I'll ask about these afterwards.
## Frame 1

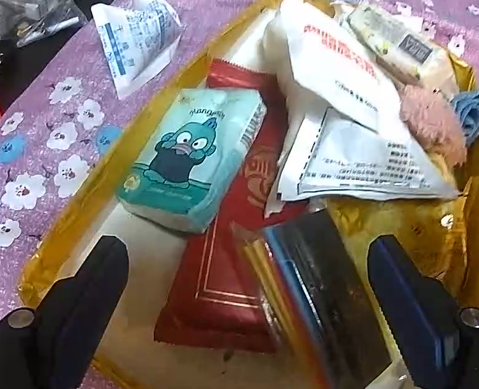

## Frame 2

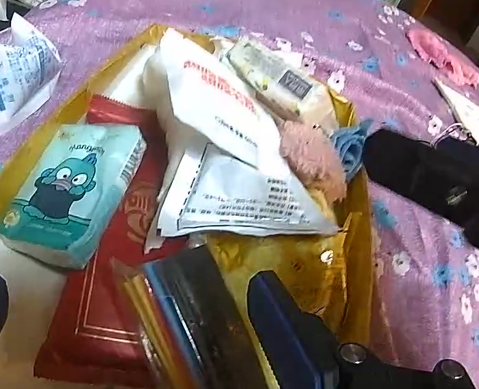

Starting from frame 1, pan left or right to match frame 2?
right
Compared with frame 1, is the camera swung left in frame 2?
no
